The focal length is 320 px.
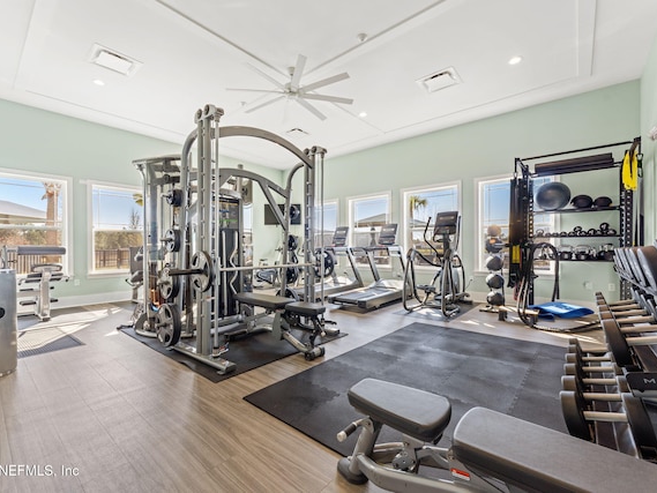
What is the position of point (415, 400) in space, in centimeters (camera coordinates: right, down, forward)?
(37, 66, 137)

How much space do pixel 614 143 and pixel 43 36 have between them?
8.08 m

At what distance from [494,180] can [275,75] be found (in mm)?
4599

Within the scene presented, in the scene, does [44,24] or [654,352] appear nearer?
[654,352]

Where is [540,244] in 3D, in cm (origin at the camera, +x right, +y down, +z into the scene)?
(322, -4, 487)

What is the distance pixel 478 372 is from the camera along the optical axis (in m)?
2.95

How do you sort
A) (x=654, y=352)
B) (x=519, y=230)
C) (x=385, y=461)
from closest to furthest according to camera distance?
(x=385, y=461), (x=654, y=352), (x=519, y=230)

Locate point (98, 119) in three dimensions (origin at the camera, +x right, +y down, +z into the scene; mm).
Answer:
(-4472, -2470, 6026)

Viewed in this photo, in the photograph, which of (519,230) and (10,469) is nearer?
(10,469)

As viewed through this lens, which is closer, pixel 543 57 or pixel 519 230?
pixel 543 57

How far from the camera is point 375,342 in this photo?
3.84 metres

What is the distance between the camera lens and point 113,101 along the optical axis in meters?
5.33

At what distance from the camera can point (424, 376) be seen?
9.36 ft

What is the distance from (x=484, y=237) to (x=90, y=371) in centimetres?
674

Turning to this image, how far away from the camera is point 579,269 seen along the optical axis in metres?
5.59

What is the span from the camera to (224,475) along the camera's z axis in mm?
1633

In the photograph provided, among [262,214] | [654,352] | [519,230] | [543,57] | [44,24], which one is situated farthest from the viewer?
[262,214]

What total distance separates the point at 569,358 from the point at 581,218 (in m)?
4.65

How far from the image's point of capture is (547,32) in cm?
391

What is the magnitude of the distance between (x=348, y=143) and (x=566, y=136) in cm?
440

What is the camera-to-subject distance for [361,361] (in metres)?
3.20

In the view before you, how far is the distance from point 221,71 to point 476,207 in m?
5.34

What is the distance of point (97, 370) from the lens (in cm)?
294
